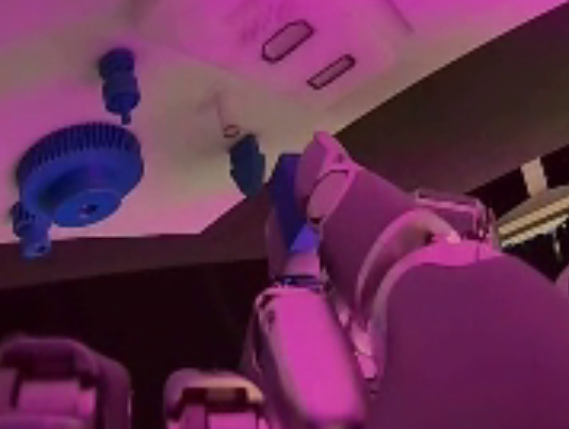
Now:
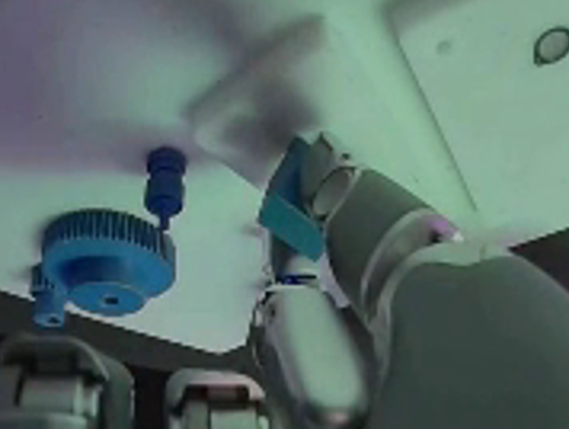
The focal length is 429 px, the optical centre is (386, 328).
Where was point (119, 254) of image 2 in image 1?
[89, 162]
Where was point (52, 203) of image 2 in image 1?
[21, 138]
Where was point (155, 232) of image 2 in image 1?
[117, 130]
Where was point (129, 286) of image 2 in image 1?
[103, 189]
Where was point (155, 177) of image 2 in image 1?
[109, 80]
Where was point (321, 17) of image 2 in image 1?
out of view
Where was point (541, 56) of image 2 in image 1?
out of view
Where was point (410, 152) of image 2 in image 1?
out of view
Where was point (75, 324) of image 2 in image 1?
[58, 251]
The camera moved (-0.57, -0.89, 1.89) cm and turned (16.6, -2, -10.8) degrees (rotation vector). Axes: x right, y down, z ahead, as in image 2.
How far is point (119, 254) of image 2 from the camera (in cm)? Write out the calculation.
Match in image 1: (89, 162)
Lens distortion: too large to triangulate
Depth by eye ≈ 15.5 cm
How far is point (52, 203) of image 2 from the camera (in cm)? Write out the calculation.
Match in image 1: (21, 138)
Lens distortion: too large to triangulate
Depth by eye ≈ 13.4 cm
